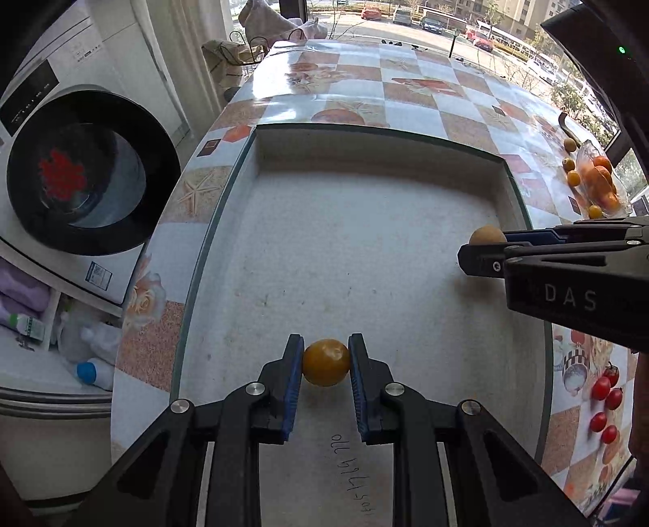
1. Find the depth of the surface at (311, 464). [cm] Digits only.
11.2
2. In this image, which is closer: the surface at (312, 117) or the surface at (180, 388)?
surface at (180, 388)
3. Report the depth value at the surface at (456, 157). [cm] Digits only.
16.7
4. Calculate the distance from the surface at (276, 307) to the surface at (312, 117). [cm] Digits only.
19.7
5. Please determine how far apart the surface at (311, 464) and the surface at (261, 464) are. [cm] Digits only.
2.9
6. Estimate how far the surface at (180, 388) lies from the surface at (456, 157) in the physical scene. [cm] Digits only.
24.6
